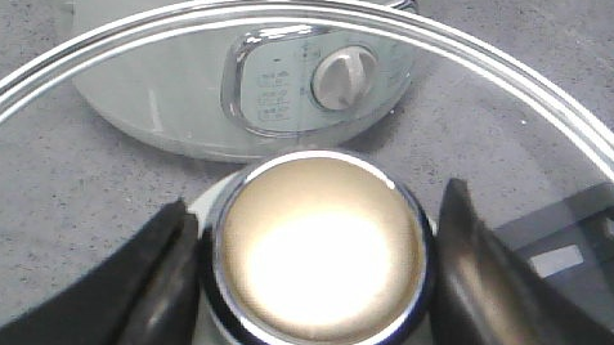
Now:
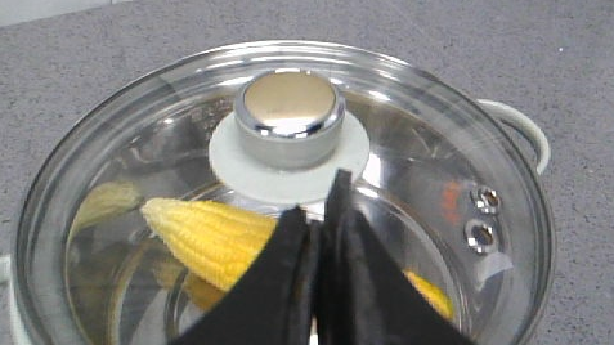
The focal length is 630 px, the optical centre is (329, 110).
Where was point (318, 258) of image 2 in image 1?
on the gripper
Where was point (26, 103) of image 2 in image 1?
out of view
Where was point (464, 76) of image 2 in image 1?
out of view
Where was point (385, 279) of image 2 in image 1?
on the gripper
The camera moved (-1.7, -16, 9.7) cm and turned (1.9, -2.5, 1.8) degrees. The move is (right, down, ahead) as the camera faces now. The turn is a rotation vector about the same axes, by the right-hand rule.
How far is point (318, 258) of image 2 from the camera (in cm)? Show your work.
In image 1: it moves with the camera, so can't triangulate
Depth by eye ~ 11.6 cm
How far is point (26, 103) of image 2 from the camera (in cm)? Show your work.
In image 1: out of view, so can't triangulate
Depth by eye ~ 54.7 cm
